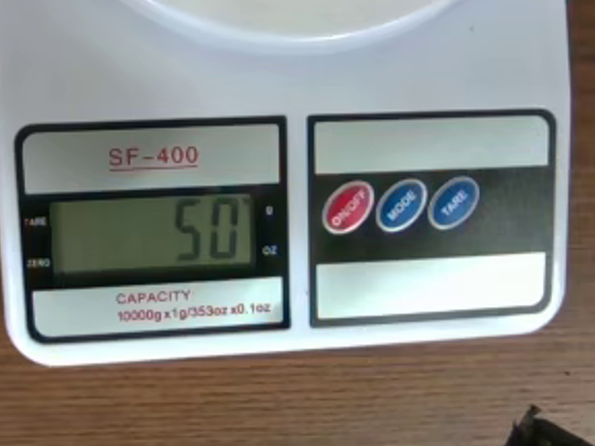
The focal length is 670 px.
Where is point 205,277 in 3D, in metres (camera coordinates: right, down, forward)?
(-0.024, 0.014, 0.174)

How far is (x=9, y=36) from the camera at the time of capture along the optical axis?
0.512ft

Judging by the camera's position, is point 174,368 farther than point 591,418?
No

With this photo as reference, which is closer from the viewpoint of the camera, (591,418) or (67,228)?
(67,228)

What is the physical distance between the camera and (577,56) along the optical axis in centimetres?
21.7

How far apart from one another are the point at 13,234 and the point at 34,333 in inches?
1.02

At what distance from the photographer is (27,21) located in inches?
6.17

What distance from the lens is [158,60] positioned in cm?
16.4

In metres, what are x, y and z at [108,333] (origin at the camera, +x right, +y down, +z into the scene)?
(-0.049, 0.029, 0.169)

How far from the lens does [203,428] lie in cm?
19.0

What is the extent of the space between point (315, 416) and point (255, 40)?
108 mm

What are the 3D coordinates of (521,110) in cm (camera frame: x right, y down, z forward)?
(5.9, -3.0, 18.9)

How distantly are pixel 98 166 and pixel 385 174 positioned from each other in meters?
0.075

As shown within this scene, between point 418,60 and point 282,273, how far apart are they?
0.066 metres

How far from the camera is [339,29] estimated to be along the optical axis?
0.525 ft

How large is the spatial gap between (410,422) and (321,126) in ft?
0.302

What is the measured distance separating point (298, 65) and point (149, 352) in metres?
0.084

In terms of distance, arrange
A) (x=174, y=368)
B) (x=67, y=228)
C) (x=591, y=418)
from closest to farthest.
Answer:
(x=67, y=228) < (x=174, y=368) < (x=591, y=418)

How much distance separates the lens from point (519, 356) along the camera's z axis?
0.213 meters

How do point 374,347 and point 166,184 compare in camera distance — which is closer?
point 166,184

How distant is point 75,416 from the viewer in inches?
7.15

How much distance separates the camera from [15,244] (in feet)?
0.528

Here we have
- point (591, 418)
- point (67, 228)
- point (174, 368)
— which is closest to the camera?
point (67, 228)
